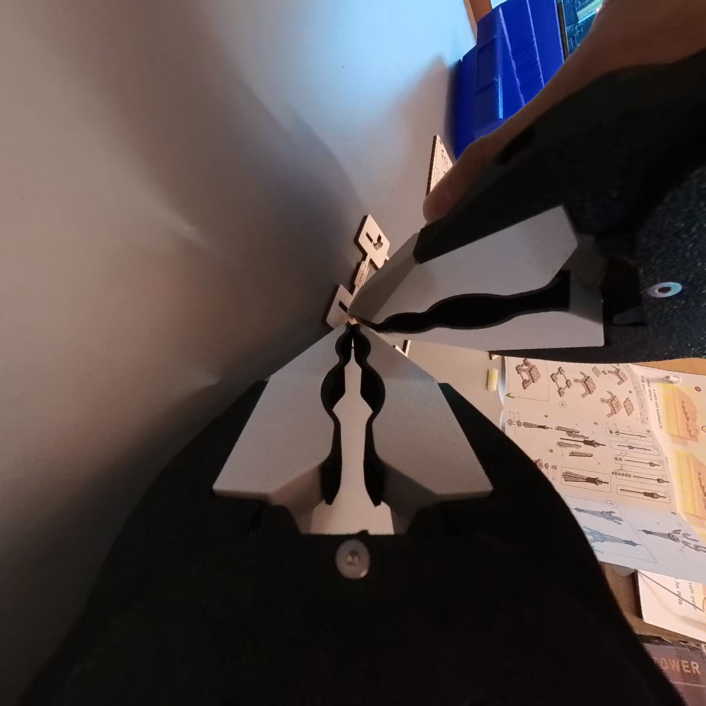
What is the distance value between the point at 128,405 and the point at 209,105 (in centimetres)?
11.3

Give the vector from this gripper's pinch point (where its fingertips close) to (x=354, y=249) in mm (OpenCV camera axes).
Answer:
(1, -46, 20)

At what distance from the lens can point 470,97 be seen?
0.34 meters

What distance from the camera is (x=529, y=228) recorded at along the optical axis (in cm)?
7.4

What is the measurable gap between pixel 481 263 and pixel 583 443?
0.37m

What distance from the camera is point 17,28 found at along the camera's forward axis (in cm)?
7.5

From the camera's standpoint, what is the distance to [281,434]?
7.7 cm

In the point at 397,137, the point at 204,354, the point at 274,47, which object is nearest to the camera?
the point at 204,354

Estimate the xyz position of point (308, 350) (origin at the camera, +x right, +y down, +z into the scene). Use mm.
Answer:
(-16, -1, 110)

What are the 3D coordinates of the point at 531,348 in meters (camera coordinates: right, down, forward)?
(0.070, -0.002, 0.116)

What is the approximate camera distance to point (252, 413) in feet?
0.27

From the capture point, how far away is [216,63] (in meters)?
0.12

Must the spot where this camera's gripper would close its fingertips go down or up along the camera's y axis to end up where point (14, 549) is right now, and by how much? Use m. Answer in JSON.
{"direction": "down", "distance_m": 0.058}

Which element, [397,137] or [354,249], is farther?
[397,137]

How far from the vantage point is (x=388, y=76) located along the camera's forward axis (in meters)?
0.23

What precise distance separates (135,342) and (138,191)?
4.7 cm

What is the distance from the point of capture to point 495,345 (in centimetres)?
12.1

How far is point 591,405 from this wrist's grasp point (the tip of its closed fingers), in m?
0.37

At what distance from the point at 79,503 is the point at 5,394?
0.03m

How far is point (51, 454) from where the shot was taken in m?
0.07

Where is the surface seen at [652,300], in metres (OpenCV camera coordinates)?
(0.079, -0.014, 0.078)

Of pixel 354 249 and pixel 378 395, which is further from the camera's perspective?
pixel 354 249

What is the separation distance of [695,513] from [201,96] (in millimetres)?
542

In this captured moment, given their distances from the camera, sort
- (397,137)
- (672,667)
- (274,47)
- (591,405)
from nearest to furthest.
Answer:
(274,47) < (397,137) < (672,667) < (591,405)

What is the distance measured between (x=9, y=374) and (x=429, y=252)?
0.11m

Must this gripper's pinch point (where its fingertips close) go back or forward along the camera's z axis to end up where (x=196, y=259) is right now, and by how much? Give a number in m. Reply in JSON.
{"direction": "back", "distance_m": 0.050}
